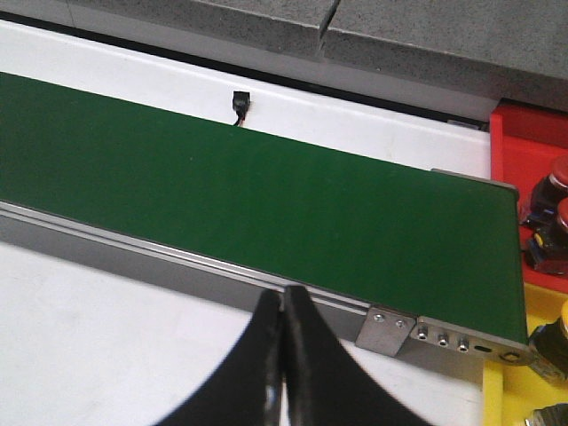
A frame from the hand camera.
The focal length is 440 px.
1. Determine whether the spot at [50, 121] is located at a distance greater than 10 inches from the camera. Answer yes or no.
Yes
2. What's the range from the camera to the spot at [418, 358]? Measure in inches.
14.1
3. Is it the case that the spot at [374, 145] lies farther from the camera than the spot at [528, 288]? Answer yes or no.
Yes
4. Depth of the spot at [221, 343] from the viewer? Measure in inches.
14.2
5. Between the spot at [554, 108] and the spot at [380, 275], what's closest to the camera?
spot at [380, 275]
